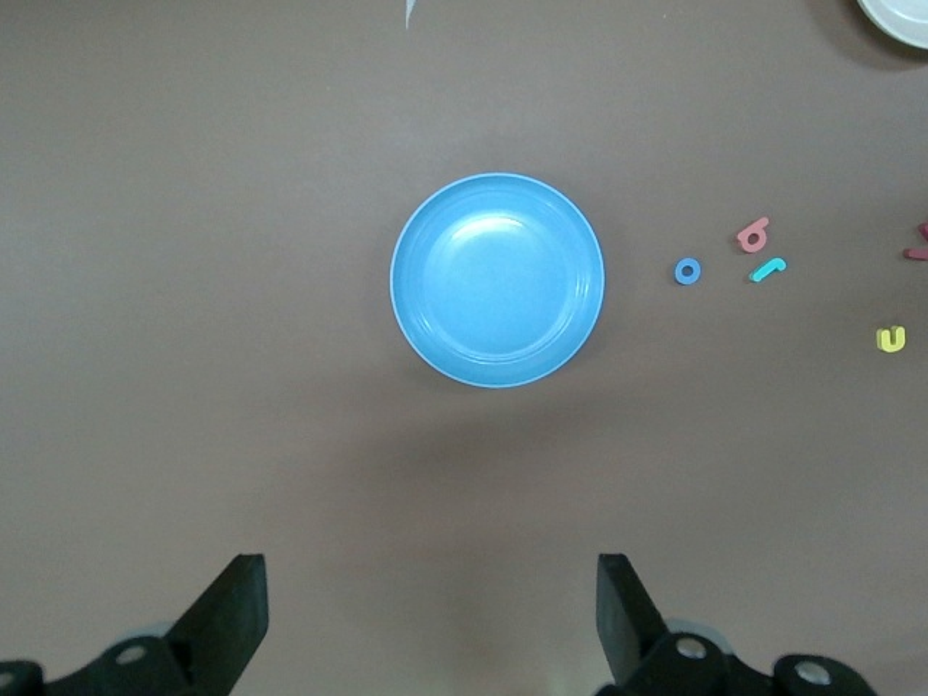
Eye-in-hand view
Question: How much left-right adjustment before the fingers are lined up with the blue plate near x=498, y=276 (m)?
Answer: It's 0.038 m right.

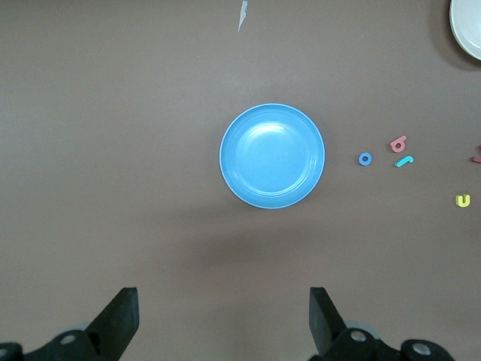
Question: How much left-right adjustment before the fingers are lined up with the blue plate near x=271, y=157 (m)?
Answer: It's 0.065 m right.

